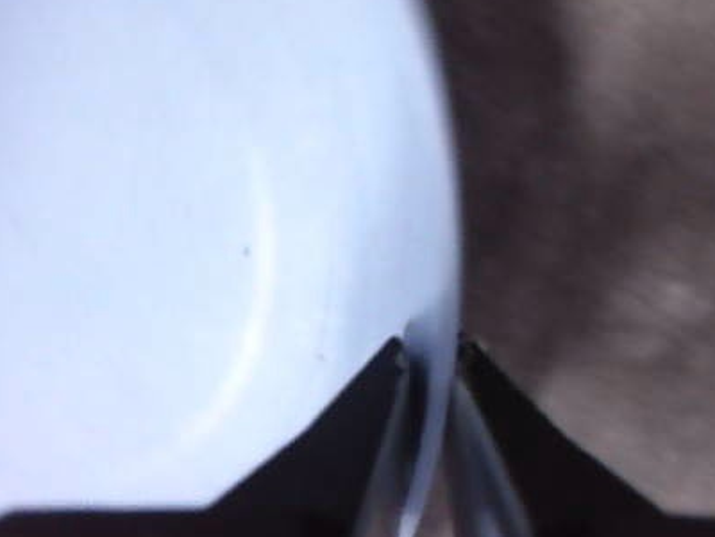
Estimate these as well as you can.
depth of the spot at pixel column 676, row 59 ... 4.7 inches.
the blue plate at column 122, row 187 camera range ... 5.7 inches.
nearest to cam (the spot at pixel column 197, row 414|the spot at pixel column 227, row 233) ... The spot at pixel column 197, row 414.
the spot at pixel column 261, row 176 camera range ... 5.4 inches.
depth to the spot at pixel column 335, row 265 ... 5.3 inches.
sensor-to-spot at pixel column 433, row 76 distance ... 4.9 inches.
